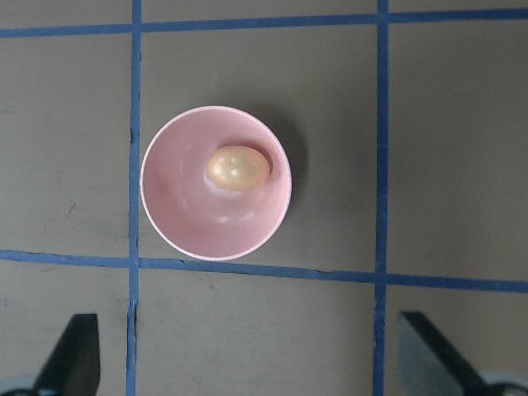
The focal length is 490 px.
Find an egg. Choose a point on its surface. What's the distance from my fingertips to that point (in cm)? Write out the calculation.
Where the fingertips would meet: pixel (244, 324), depth: about 16.0 cm
Egg: pixel (237, 168), depth: about 43.7 cm
Forward = object depth - fingertip depth = 43.7 - 16.0 = 27.7 cm
Right of the fingertips: about 1.5 cm
Down from the fingertips: about -3.9 cm
Straight-line distance = sqrt(forward^2 + right^2 + down^2) = sqrt(27.7^2 + 1.5^2 + (-3.9)^2) = 28.0 cm
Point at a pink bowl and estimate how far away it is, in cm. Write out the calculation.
Location: (209, 222)
Edges: (215, 106), (215, 259)
Size in the image = 259 - 106 = 153 px
True size: about 13.5 cm
Distance = focal length * true size / size in the image = 490 * 13.5 / 153 = 43.2 cm
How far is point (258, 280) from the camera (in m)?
0.472
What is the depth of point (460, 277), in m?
0.435
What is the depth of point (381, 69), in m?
0.450
